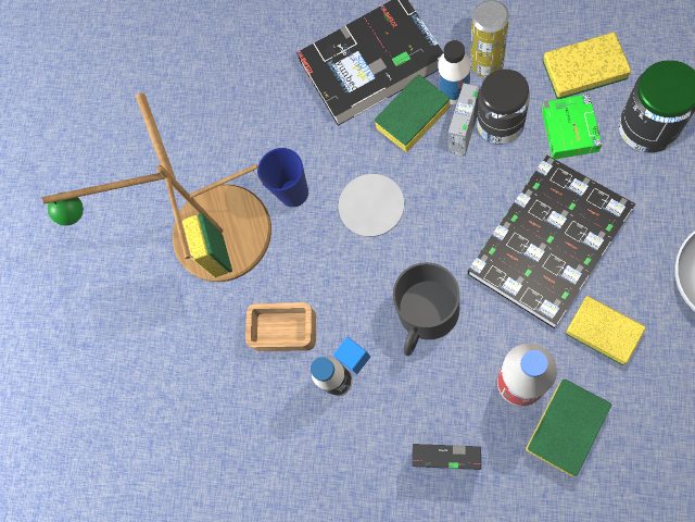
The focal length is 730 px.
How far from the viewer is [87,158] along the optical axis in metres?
1.241

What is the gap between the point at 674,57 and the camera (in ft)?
3.739

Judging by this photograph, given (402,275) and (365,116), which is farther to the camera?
(365,116)

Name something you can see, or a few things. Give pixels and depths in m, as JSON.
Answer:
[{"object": "bottle", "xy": [527, 374], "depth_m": 0.859}, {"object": "jar", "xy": [503, 106], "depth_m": 1.038}, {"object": "can", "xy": [489, 37], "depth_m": 1.065}, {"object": "sponge", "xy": [206, 245], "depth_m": 0.924}]

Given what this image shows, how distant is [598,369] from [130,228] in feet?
2.464

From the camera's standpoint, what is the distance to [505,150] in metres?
1.137

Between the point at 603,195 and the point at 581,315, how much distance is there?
0.184 m

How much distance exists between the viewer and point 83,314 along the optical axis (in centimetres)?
116.2

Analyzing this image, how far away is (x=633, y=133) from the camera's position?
1069mm

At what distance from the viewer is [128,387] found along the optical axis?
1118mm

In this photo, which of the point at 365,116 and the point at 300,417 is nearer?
the point at 300,417

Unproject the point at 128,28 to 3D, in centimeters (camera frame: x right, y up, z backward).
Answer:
(-38.9, 41.2, -130.3)

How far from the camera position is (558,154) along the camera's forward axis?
1106mm

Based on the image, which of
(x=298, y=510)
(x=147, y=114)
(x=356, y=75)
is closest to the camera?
(x=147, y=114)

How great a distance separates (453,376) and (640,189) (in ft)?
1.292

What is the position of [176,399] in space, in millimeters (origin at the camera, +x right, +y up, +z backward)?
(-257, -208, -1102)

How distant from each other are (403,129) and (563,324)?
0.378m

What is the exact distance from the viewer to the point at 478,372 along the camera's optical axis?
104.9cm
